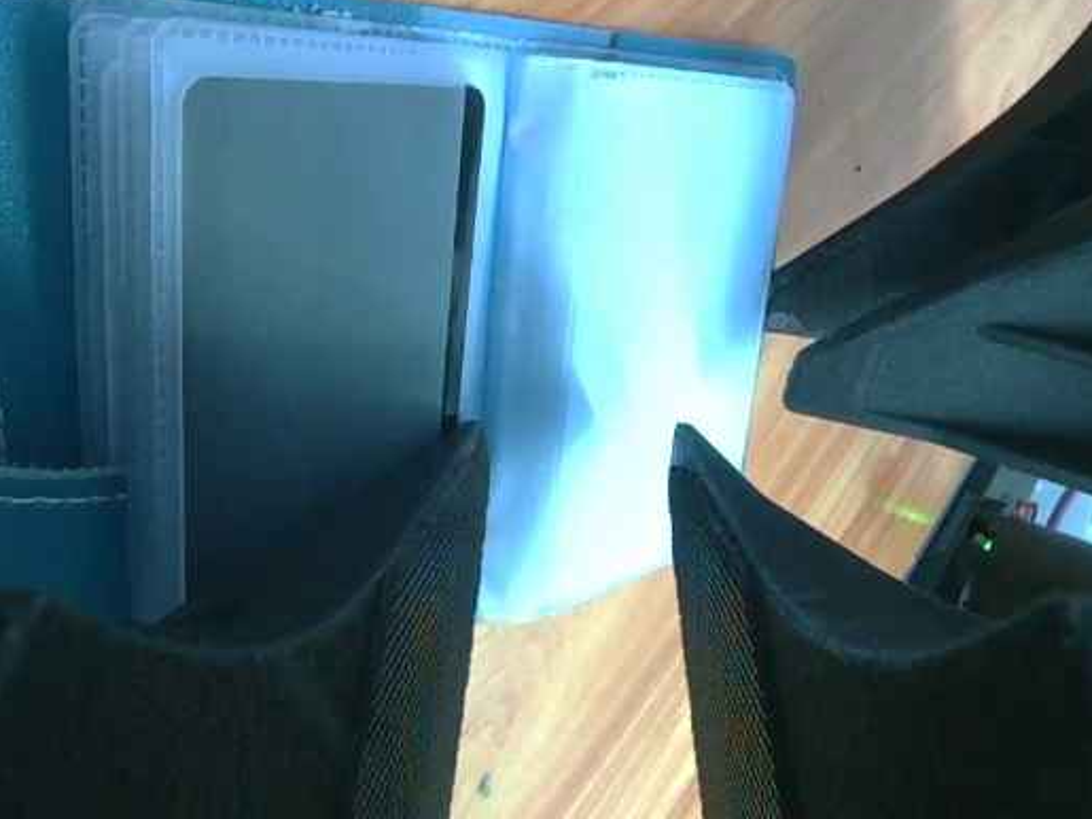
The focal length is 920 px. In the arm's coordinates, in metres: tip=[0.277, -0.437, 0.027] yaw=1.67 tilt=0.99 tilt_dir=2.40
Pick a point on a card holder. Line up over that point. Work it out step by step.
Card holder: at (620, 85)
Where the gripper would land: (544, 424)
Gap right in the image ≈ 0.012 m
Gap up in the image ≈ 0.054 m
Image right, in the arm's axes = (cos(yaw), sin(yaw)) = (cos(1.67), sin(1.67)) = (-0.099, 0.995)
Image up, in the arm's axes = (-sin(yaw), cos(yaw)) = (-0.995, -0.099)
Move = gap right * image right + gap up * image up = 0.012 * (-0.099, 0.995) + 0.054 * (-0.995, -0.099) = (-0.055, 0.007) m
Goal = tip + move = (0.277, -0.437) + (-0.055, 0.007) = (0.222, -0.430) m
Length of the move = sqrt((-0.055)^2 + 0.007^2) = 0.055 m
Lined up already (within 0.02 m)? 0.055 >= 0.02, so no
